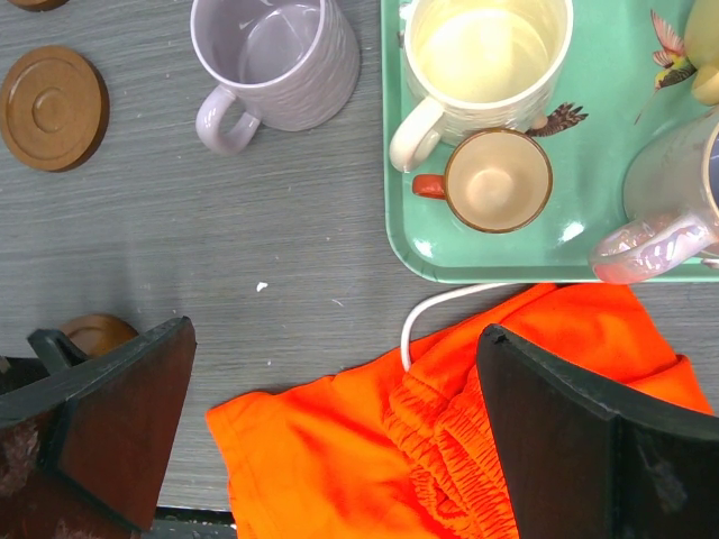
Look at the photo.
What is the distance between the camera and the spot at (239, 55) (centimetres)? 38.7 centimetres.
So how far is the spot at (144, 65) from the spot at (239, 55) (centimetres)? The distance is about 9.2 centimetres.
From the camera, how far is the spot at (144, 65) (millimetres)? It's roughly 411 millimetres from the lens.
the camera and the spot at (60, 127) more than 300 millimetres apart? Yes
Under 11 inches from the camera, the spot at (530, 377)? Yes
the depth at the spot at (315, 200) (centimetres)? Close to 38.5 centimetres.
